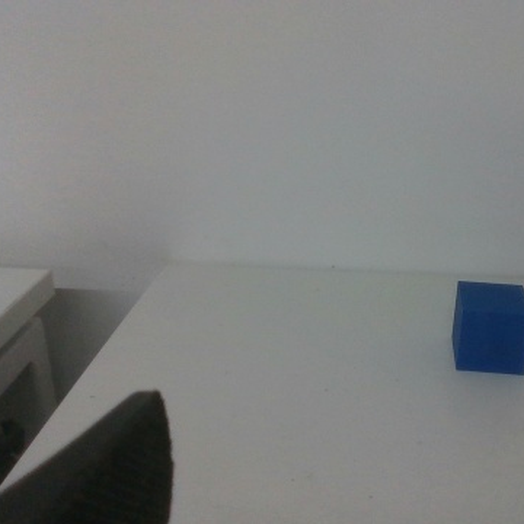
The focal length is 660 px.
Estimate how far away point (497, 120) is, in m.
0.598
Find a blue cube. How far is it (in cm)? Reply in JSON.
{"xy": [494, 318], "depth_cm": 47.7}
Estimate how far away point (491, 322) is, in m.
0.479
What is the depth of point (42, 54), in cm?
59.4
